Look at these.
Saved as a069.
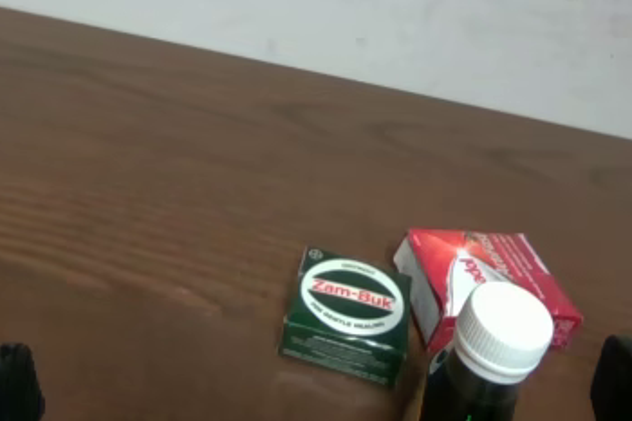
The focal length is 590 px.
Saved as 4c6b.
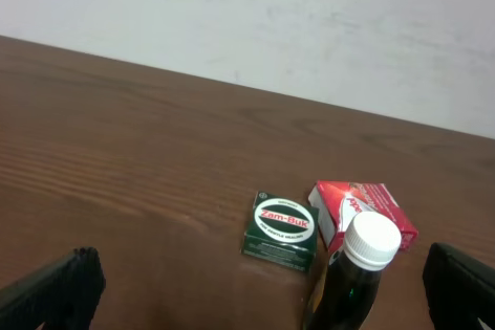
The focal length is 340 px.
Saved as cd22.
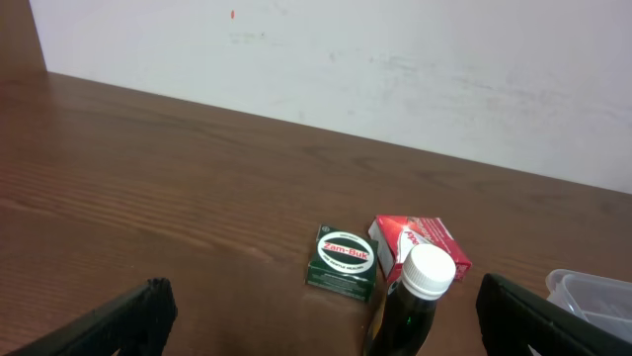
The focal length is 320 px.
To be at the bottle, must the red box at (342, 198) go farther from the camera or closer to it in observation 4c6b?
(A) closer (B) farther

A

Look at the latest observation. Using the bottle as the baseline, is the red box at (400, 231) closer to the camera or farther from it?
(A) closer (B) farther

B

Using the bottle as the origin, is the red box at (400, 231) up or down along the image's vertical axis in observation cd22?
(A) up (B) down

A

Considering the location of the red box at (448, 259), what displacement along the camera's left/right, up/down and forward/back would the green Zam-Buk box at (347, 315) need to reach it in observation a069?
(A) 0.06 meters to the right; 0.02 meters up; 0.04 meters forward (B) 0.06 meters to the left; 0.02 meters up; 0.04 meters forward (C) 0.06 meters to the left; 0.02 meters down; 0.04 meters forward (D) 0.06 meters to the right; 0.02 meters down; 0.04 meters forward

A

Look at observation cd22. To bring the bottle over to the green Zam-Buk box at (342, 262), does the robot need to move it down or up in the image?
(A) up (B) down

A

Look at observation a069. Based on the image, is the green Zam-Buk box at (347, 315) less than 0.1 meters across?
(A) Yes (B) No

A

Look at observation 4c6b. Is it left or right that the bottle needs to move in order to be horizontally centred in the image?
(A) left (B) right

A

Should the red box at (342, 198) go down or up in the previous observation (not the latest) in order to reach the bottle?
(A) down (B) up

A

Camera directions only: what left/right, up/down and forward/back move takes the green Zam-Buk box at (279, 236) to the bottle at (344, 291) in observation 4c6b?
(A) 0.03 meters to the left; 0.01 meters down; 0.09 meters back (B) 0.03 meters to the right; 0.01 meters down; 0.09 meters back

B

